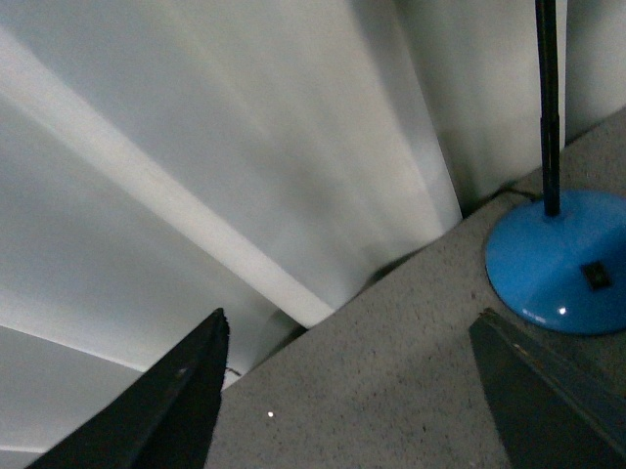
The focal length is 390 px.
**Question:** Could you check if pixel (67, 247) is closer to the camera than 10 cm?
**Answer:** no

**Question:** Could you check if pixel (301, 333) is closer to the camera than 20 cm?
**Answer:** no

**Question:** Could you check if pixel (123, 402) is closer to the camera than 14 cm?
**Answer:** yes

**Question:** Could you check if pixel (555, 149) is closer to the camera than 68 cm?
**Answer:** yes

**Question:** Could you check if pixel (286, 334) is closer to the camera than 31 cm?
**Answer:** no

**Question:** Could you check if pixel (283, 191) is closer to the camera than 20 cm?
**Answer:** no

